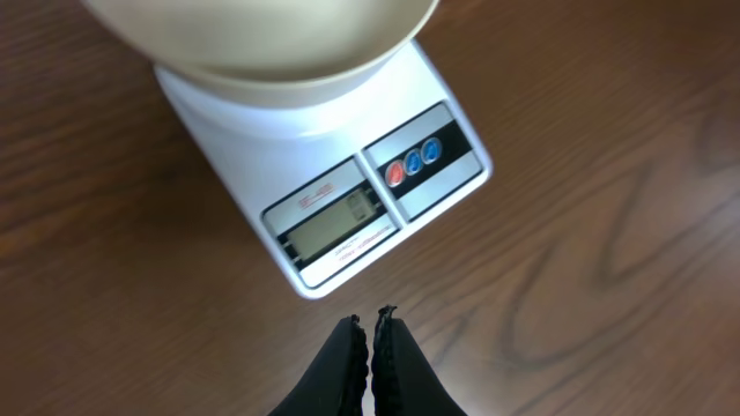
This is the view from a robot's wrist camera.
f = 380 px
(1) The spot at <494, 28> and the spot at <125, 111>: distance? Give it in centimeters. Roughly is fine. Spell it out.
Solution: twenty-seven centimetres
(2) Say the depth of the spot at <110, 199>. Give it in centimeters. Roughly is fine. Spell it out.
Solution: twenty-two centimetres
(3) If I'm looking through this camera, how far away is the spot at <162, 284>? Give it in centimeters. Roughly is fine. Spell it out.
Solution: twenty-two centimetres
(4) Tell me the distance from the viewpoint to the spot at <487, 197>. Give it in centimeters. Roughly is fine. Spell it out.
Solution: twenty-seven centimetres
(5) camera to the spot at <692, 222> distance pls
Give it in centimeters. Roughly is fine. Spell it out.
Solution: thirty centimetres
